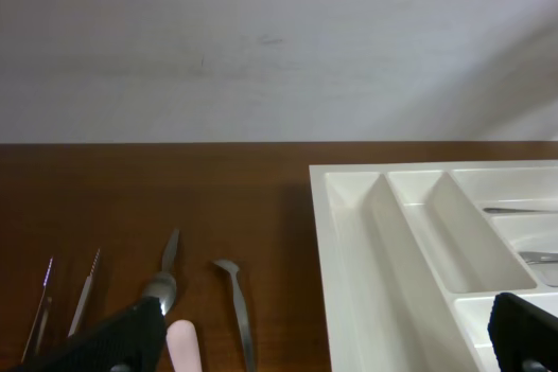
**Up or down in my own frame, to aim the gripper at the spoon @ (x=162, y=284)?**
It's down.

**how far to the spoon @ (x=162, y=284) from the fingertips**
I'd put it at 266 mm.

